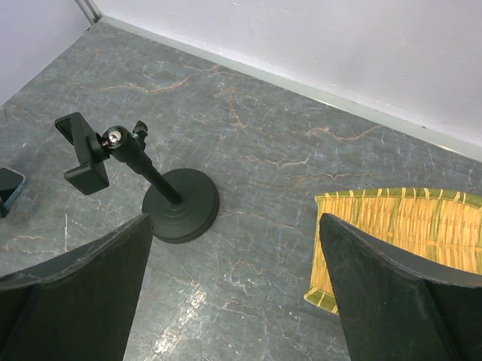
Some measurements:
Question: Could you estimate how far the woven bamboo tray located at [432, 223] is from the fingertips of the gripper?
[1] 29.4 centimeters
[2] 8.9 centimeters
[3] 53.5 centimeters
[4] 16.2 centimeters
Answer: [1] 29.4 centimeters

